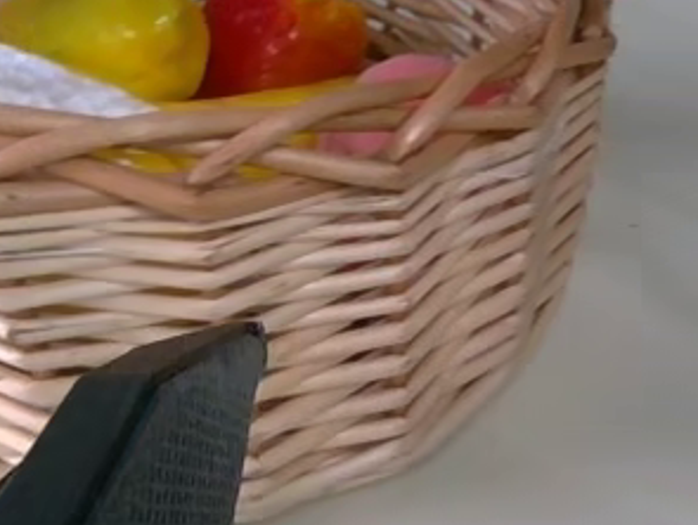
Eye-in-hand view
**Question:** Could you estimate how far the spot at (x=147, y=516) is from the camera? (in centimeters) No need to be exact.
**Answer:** About 7 cm

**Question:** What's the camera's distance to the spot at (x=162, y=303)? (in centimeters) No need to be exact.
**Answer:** About 16 cm

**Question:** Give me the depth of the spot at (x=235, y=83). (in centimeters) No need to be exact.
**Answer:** About 28 cm

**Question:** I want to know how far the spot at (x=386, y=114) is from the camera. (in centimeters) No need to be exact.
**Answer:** About 15 cm

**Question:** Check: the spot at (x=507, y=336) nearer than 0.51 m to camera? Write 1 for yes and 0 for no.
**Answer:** 1

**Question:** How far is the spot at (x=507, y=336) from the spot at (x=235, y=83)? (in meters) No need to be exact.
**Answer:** About 0.12 m

